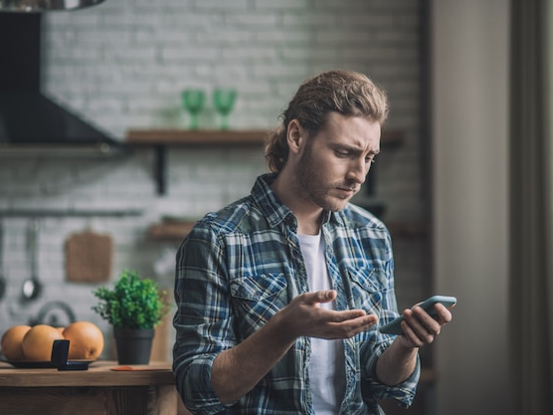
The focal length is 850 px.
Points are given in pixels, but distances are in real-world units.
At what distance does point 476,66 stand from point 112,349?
2.25 meters

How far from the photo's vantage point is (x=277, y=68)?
462 cm

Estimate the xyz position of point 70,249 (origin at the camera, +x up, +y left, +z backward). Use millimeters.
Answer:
(-224, 1104, -4553)

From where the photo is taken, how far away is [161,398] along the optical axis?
6.56 ft

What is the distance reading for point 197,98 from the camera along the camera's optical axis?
4.43 meters

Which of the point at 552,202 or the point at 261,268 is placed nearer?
the point at 261,268

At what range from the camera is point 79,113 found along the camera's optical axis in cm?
458

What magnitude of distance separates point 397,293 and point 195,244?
9.22ft

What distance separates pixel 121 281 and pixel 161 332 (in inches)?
86.1

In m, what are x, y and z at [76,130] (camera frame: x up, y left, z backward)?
(0.38, 0.98, -4.17)

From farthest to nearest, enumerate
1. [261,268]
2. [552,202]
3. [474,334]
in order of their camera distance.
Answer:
1. [474,334]
2. [552,202]
3. [261,268]

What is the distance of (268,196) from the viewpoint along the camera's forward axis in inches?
78.2

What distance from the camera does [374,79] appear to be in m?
4.60

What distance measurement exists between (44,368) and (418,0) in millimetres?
3288

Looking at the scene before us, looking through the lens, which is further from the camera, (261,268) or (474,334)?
(474,334)

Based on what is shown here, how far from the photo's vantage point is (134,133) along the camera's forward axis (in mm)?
4409

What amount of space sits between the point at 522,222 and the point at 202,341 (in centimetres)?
223

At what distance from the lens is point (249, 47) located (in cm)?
464

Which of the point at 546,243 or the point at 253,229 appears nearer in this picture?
the point at 253,229

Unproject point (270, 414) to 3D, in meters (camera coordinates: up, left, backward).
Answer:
(-0.44, 0.01, -1.82)

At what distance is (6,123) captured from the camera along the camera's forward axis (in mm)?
4198

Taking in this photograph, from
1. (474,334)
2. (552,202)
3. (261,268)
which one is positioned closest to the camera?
(261,268)

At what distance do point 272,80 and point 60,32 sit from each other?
118cm
